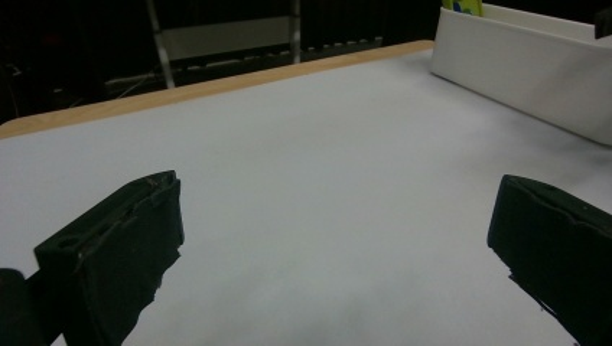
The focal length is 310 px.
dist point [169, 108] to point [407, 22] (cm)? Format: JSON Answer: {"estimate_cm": 185.4}
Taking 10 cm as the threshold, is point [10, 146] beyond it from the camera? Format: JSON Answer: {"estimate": true}
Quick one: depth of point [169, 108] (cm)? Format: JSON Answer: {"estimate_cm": 39.0}
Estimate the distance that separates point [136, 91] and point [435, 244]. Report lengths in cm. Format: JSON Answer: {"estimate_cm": 198.0}
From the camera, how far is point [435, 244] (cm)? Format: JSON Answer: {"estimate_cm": 23.1}
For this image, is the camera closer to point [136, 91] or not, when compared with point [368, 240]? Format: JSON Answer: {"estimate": false}
